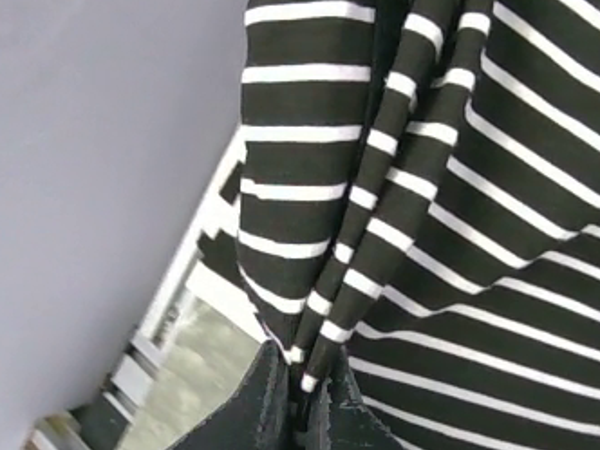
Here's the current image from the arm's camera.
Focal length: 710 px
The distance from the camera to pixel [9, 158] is 301 mm.
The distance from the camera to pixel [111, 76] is 314 mm.
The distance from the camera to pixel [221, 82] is 366 mm.
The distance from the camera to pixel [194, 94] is 357 mm.
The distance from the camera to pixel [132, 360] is 420 mm.
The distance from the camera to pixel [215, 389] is 363 mm.
